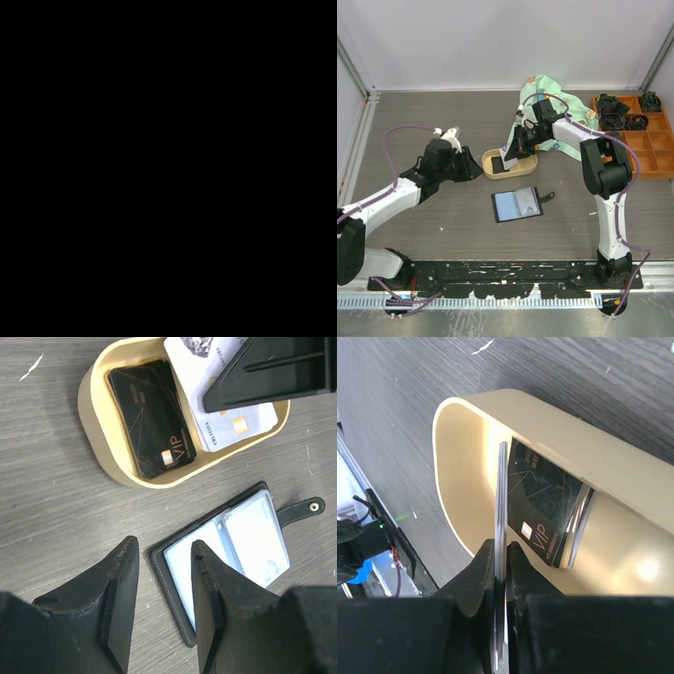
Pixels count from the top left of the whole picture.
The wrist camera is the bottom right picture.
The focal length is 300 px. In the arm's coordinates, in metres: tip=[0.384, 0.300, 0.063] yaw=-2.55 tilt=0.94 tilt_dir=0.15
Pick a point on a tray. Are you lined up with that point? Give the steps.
Tray: at (634, 470)
Where the gripper would land if lowered vertically: (555, 519)
Offset right in the image ~ 0.044 m
Offset up in the image ~ 0.046 m
Image right, in the arm's axes = (cos(yaw), sin(yaw)) = (cos(-2.55), sin(-2.55)) = (-0.830, -0.558)
Image up, in the arm's axes = (-sin(yaw), cos(yaw)) = (0.558, -0.830)
Move = offset right * image right + offset up * image up = 0.044 * (-0.830, -0.558) + 0.046 * (0.558, -0.830) = (-0.011, -0.063) m
New position = tip + move = (0.384, 0.300) + (-0.011, -0.063) = (0.373, 0.237) m
Distance to move = sqrt((-0.011)**2 + (-0.063)**2) = 0.064 m
Lined up (within 0.02 m)? 0.064 >= 0.02, so no
